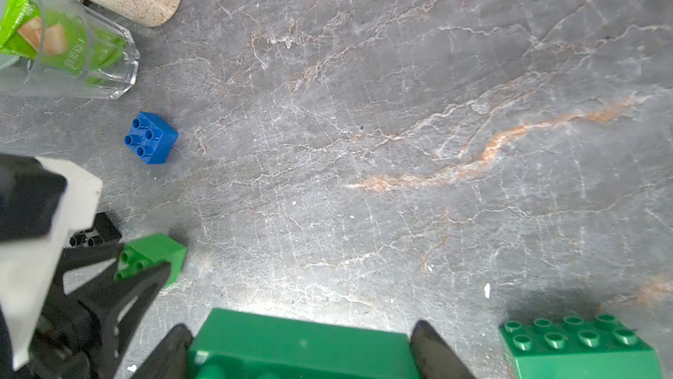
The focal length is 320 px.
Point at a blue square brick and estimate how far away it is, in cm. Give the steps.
Position in the image: (150, 139)
Opposite edges: (130, 128), (170, 149)
Apparent size = sqrt((170 - 130)^2 + (149 - 128)^2) = 45 px
Physical size: about 3.9 cm
Distance = focal length * physical size / apparent size = 320 * 3.9 / 45 = 27.7 cm
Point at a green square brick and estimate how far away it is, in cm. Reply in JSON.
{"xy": [571, 356], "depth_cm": 17.1}
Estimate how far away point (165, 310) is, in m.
0.294
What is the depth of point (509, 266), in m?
0.207
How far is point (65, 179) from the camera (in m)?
0.151
